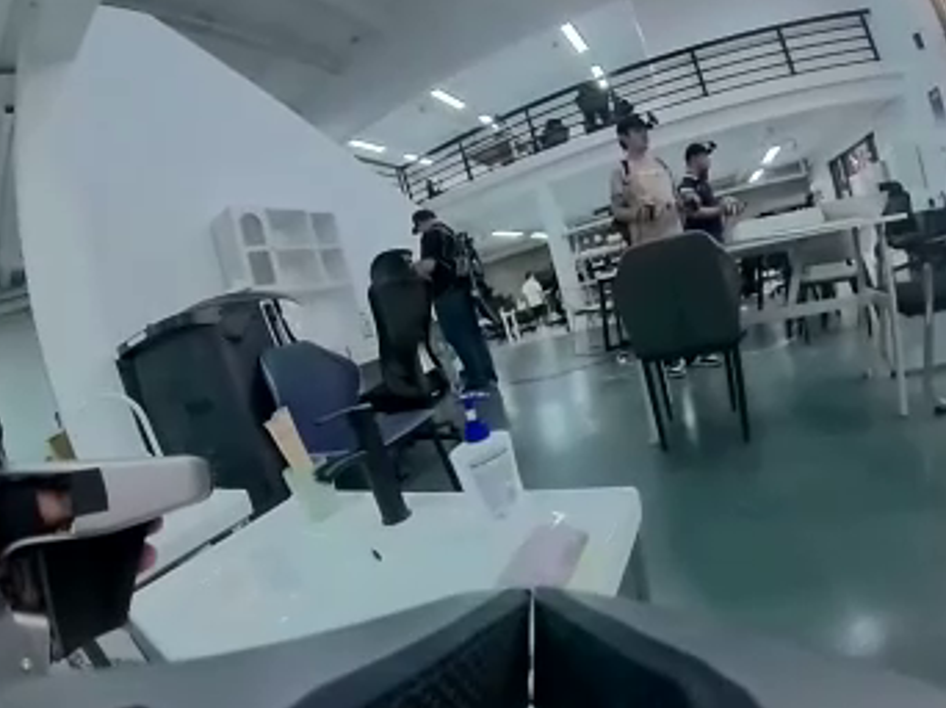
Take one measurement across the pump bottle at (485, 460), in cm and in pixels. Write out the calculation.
Real size ≈ 12.3 cm
Opposite edges: (462, 414), (511, 510)
Size in the image = √((511 − 462)² + (510 − 414)²) = 108 px
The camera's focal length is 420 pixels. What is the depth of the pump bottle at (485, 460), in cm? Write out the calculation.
Distance from the camera = focal length × real size ÷ size in the image = 420 × 12.3 ÷ 108 = 47.8 cm
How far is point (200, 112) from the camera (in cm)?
206.8
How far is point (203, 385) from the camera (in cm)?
116.8
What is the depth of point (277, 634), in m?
0.364
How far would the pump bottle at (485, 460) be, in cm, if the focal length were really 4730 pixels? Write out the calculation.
Distance from the camera = focal length × real size ÷ size in the image = 4730 × 12.3 ÷ 108 = 538.7 cm
